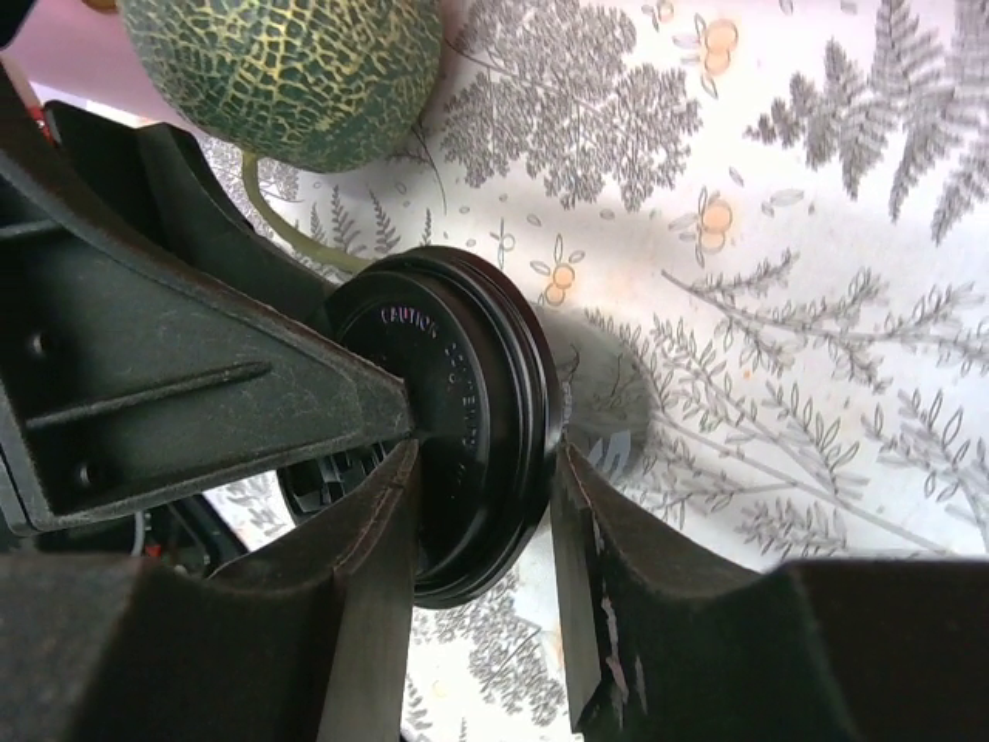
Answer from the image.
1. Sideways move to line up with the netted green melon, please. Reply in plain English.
61mm left, approximately.
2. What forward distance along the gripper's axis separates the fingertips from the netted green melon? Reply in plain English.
Something like 130mm.
